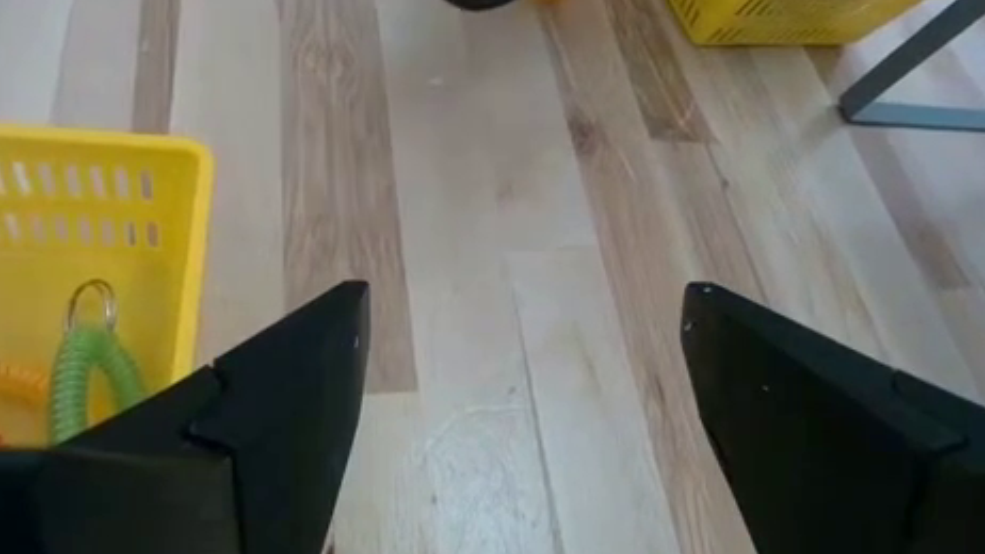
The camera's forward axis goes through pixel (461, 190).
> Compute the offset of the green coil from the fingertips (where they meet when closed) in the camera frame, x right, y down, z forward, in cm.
(-12.2, 3.7, 8.7)
